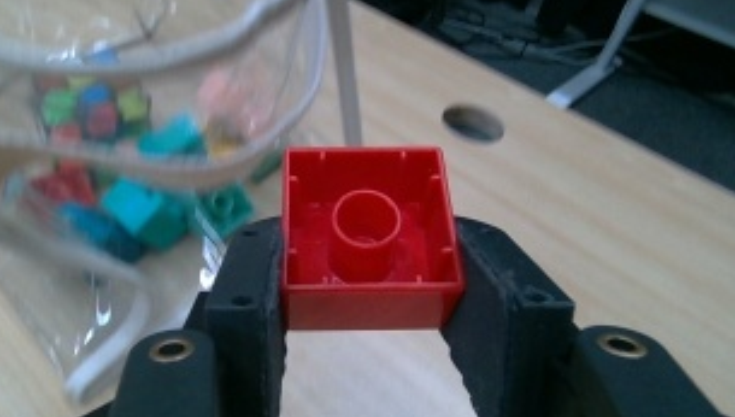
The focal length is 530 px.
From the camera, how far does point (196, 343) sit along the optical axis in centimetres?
6.4

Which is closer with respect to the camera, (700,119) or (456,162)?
(456,162)

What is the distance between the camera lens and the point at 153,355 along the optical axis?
61mm

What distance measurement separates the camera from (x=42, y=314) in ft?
0.795

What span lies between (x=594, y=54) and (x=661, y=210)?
5.839 feet

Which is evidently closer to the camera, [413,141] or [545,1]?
[413,141]

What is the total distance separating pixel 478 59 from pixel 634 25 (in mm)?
559

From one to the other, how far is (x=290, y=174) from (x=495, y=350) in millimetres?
44

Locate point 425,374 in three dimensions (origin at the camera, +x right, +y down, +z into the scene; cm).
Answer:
(2.8, 8.3, 26.2)

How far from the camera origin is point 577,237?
353 mm

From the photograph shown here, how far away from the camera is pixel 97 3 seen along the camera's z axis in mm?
448

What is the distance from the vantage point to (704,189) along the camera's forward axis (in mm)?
415

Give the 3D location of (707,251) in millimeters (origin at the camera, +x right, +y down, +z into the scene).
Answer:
(224, 29, 366)

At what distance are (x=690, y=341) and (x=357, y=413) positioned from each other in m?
0.199

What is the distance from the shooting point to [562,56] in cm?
193.3

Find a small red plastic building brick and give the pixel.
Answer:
[367,237]

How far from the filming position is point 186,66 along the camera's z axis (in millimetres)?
118

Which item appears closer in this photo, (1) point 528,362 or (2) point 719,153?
(1) point 528,362
